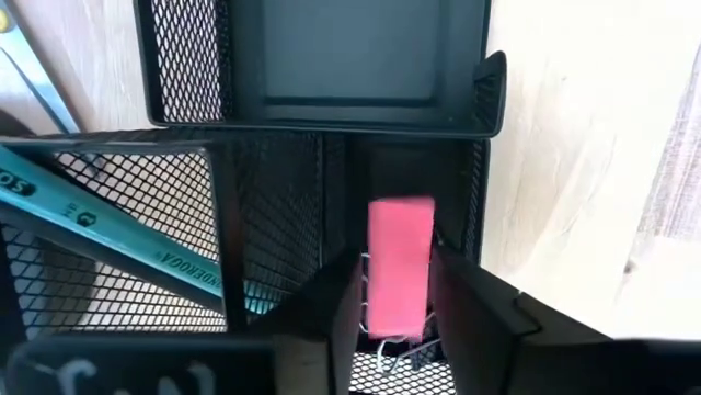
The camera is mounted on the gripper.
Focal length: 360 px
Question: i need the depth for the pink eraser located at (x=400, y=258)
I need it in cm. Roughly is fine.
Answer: 10 centimetres

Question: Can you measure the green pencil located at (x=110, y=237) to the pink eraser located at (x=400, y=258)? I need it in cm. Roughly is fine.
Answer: 7 centimetres

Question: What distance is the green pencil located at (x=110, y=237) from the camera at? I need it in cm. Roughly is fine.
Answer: 7 centimetres

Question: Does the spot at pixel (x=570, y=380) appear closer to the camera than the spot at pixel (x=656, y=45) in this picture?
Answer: yes

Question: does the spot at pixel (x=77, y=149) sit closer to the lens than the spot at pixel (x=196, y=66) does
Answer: yes

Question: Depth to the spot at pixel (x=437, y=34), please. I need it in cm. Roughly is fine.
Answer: 14 centimetres

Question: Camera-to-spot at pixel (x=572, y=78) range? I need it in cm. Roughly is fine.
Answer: 13 centimetres

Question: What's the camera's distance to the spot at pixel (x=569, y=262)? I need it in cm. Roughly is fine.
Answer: 15 centimetres

